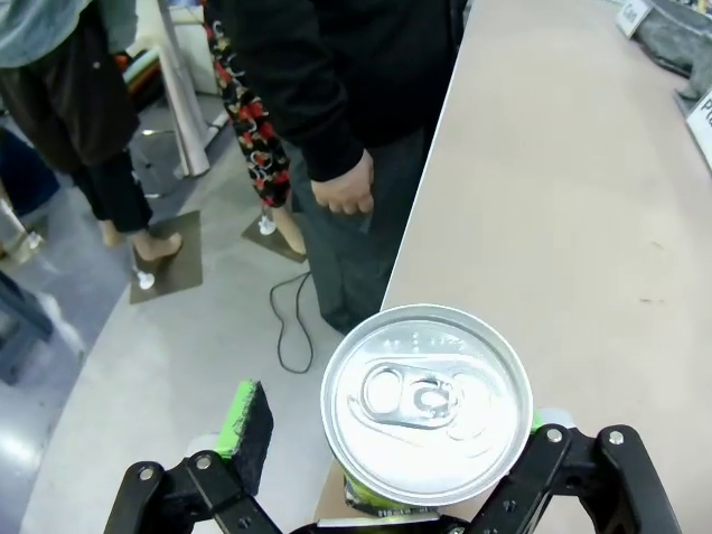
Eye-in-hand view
How far is the point at (668, 47) away from the slim can near (427, 406)?
Answer: 68.4 cm
Please tell me the depth of the slim can near (427, 406) as seen from the camera.
Answer: 9.4 cm
Out of the point at (542, 165) and the point at (221, 149), which is closer in?
Answer: the point at (542, 165)
Give the range difference of the point at (267, 380) relative to the point at (668, 47).
Answer: 69.1 cm
Distance of the point at (308, 53) from camera < 87 cm? (Y/N)
Answer: Y
